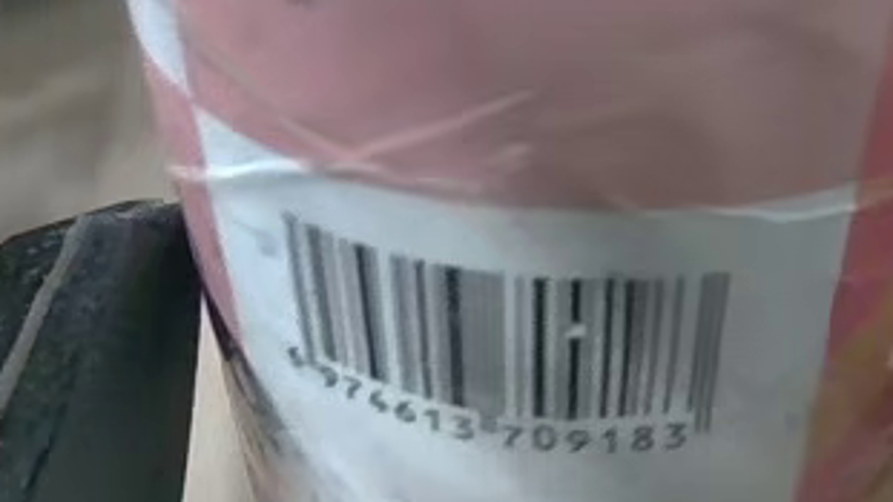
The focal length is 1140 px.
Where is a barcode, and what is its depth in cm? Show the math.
Position in the image: (555, 348)
Endpoints: (297, 305), (718, 360)
Size in pixels = √((718 - 297)² + (360 - 305)²) = 425 px
Physical size ≈ 2.4 cm
Distance from the camera = focal length · physical size / size in pixels = 1140 · 2.4 / 425 = 6.4 cm
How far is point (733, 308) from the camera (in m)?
0.061
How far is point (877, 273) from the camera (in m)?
0.064
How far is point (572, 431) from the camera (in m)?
0.064
